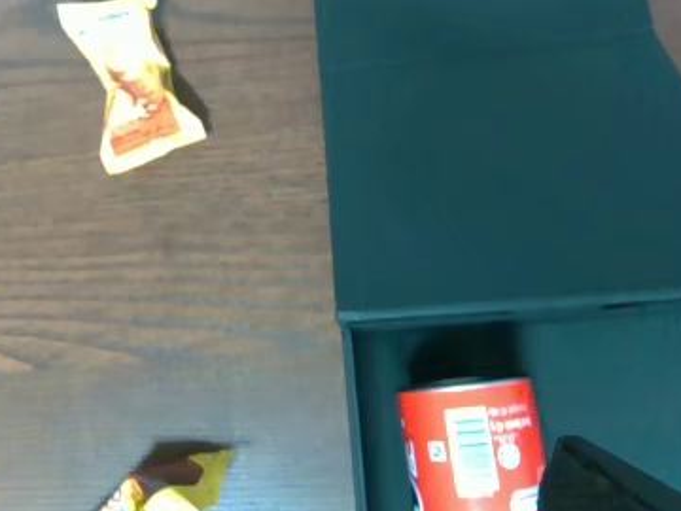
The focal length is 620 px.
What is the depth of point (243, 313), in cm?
37.8
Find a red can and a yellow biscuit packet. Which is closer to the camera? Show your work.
Red can: at (470, 419), depth ≈ 28.0 cm
Yellow biscuit packet: at (150, 125), depth ≈ 37.8 cm
Comparison: 28.0 < 37.8
Closer: red can
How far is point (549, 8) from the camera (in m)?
0.38
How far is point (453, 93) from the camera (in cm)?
36.4
